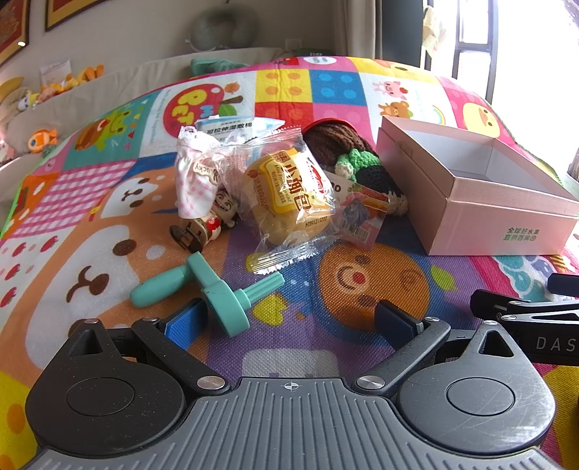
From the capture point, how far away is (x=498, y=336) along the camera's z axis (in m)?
0.071

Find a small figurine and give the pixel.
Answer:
(213,220)

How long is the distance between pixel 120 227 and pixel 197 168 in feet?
0.368

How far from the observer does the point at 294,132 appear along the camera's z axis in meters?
0.201

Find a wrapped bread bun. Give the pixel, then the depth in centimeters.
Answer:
(289, 199), 16.4 centimeters

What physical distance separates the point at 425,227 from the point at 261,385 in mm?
184

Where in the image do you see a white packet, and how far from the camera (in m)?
(235, 126), 0.241 m

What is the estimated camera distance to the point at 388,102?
427 millimetres

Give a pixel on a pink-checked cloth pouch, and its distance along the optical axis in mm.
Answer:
(193, 180), 175 mm

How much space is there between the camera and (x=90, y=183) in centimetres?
33.9

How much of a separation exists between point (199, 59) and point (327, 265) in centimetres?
106.8

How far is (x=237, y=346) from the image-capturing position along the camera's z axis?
134 millimetres

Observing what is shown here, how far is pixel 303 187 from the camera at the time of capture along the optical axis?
170 mm

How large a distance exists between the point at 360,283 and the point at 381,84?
44.0cm

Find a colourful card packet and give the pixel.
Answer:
(362, 217)

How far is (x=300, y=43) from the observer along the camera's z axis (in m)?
1.038

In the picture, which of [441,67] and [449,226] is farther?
[441,67]

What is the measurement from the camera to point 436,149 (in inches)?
12.58

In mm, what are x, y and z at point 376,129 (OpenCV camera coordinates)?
(146, -185, 415)

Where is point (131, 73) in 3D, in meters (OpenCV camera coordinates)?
(-0.710, -0.743, 0.886)

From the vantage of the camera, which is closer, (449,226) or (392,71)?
(449,226)
